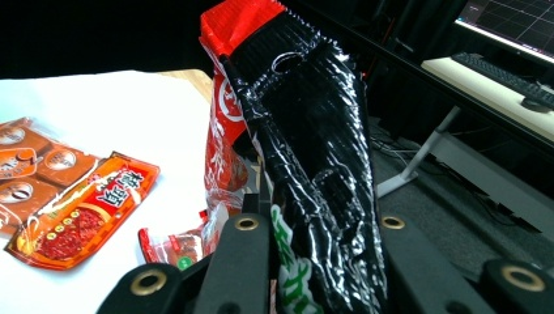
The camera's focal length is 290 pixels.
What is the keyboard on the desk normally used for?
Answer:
It is used to type text and commands into a computer.
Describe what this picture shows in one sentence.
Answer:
A dark gripper is up close to a shiny black and red package, with orange and red packets lying on a white surface to the left and a desk with a keyboard to the right.
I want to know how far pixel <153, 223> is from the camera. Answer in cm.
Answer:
39.3
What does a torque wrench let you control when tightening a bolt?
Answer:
It lets you control how much turning force is applied to the bolt.
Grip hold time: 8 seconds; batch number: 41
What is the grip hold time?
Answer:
8 seconds
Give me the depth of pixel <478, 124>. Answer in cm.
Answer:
156.3
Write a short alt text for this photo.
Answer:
Gripper at a glossy package beside a white work surface with colourful packets.
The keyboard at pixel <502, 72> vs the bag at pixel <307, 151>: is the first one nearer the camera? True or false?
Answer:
False.
